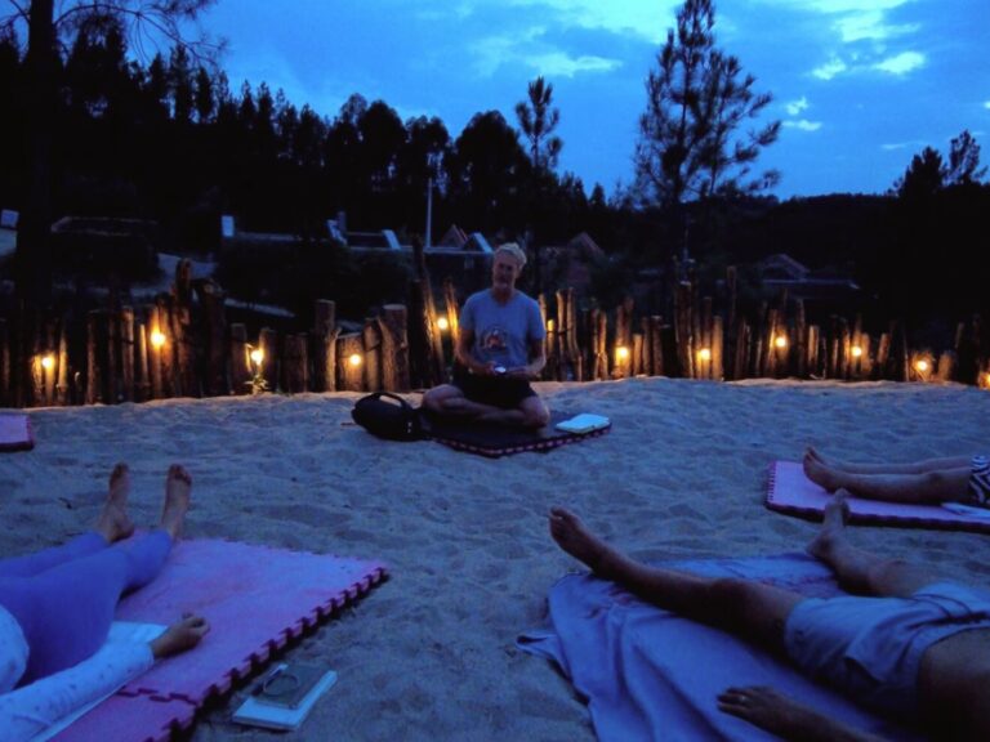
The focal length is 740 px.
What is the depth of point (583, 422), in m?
5.20
